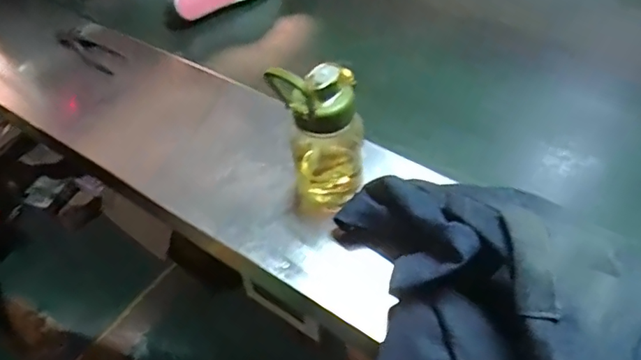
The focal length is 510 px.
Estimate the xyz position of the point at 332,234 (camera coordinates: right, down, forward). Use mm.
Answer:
(14, 68, 631)

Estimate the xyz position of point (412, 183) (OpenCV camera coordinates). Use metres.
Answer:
(0.105, 0.004, 0.587)

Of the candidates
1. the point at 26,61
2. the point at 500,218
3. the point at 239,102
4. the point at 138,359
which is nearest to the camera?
the point at 500,218

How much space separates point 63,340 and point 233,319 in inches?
16.92

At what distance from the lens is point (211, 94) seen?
2.701 ft

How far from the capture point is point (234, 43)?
3.425ft

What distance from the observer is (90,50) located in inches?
37.25

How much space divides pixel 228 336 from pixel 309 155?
873 millimetres

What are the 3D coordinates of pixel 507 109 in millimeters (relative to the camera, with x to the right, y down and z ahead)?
(313, -118, 855)

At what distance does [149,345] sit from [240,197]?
2.555 ft

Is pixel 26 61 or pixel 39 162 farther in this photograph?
pixel 39 162

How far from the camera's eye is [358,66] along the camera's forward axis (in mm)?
911

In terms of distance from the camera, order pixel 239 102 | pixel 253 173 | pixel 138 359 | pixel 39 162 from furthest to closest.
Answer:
pixel 39 162
pixel 138 359
pixel 239 102
pixel 253 173

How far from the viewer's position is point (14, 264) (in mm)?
1551

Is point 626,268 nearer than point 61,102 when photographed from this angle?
Yes

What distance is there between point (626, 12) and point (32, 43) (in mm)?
1412

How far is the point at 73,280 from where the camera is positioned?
155.6 centimetres

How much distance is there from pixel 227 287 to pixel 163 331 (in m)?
0.19

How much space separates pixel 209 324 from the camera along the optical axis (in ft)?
4.33

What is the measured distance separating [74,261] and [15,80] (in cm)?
56.0

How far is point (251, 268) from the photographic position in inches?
44.73

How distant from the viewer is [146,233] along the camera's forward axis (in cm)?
131.1

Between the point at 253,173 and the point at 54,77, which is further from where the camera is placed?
the point at 54,77
